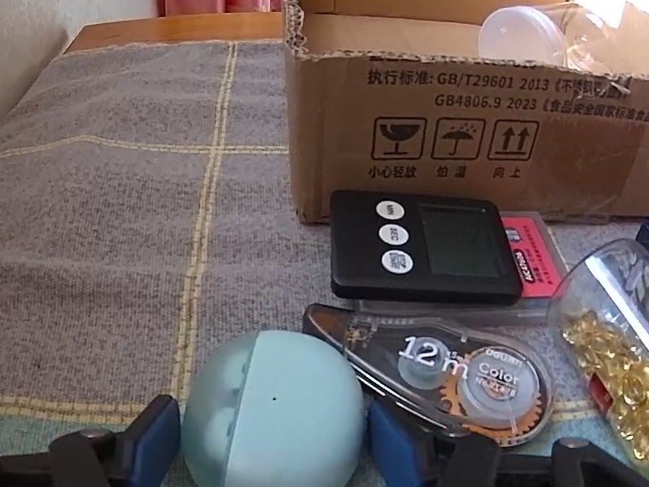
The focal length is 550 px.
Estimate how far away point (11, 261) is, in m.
0.206
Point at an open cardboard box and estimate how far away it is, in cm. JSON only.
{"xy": [496, 133], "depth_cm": 19.6}
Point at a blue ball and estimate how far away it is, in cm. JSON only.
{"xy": [273, 424], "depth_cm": 13.3}
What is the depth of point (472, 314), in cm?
18.7
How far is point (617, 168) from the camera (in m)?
0.207
